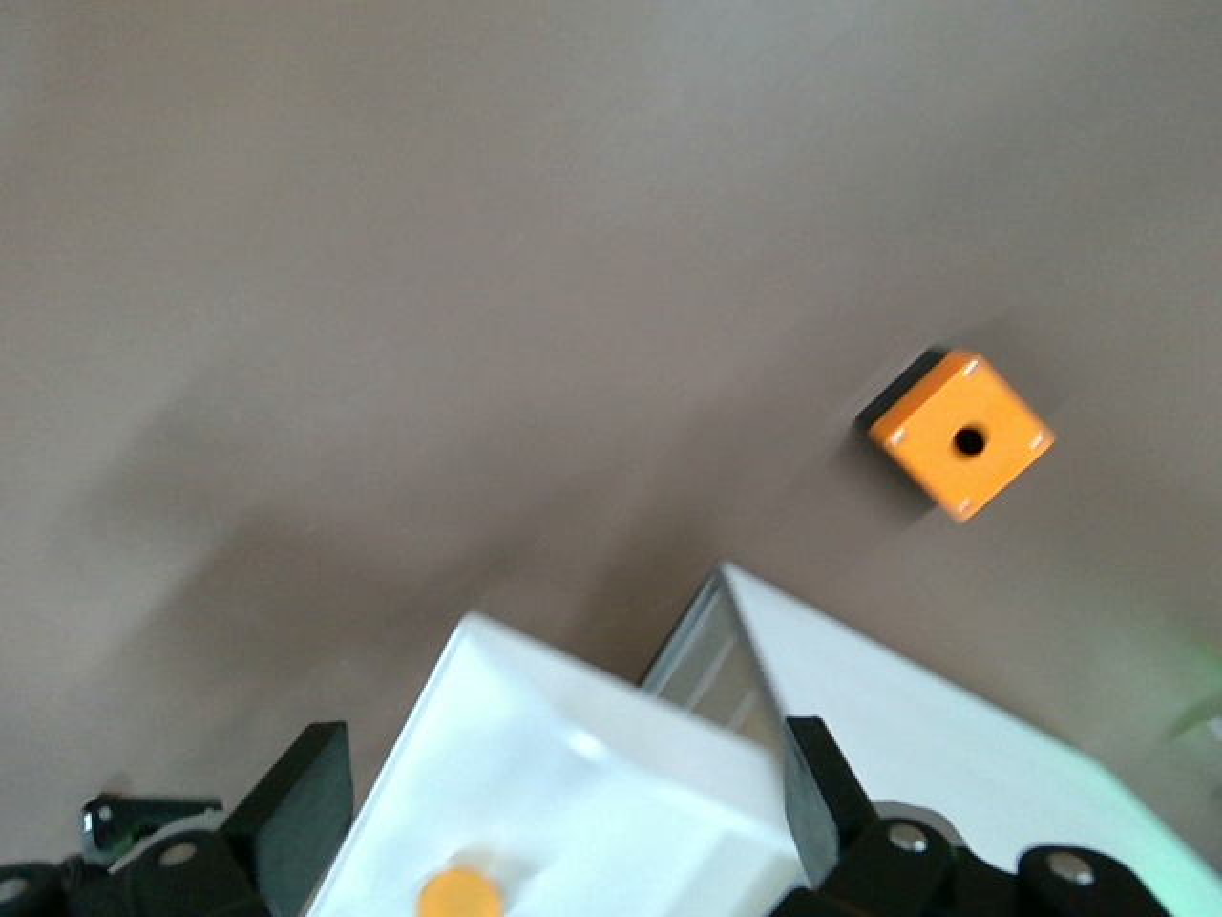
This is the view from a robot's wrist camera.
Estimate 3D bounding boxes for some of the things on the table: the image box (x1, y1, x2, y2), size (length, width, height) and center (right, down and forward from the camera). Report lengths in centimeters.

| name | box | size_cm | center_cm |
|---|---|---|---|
| orange black cube | [857, 350, 1054, 522] | [8.4, 7.8, 6.3] | [21.6, -2.1, 47.9] |

